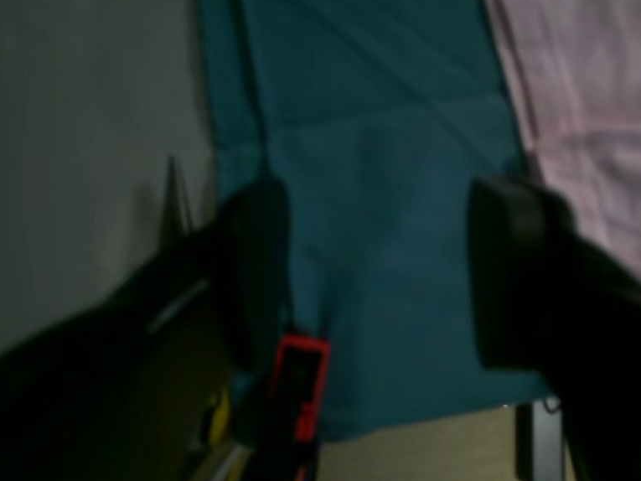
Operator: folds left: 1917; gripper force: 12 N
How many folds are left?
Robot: 1917 folds
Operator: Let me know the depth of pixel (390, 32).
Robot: Roughly 278 mm.
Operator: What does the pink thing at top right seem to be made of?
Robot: It seems to be made of fabric.
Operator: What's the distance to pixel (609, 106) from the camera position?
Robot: About 243 mm from the camera.
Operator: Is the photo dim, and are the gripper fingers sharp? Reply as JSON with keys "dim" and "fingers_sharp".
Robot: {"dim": true, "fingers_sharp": false}
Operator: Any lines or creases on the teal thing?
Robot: Yes, it has straight fold creases running across it.
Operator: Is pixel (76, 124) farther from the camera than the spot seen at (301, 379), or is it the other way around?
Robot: Pixel (76, 124).
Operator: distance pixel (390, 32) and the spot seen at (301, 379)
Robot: Approximately 212 mm.
